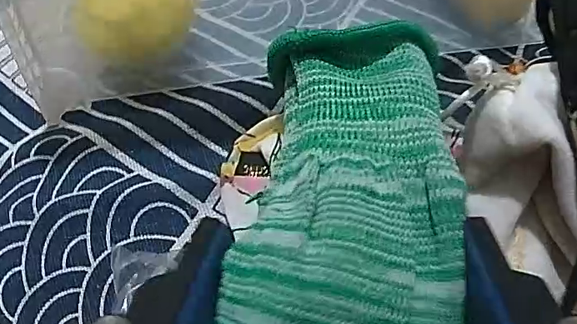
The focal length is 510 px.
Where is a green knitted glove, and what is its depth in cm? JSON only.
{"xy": [342, 293], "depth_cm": 9.4}
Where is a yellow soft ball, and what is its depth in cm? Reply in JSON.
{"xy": [133, 7], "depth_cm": 14.5}
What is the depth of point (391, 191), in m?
0.110
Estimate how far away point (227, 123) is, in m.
0.174
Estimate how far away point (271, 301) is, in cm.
9.3
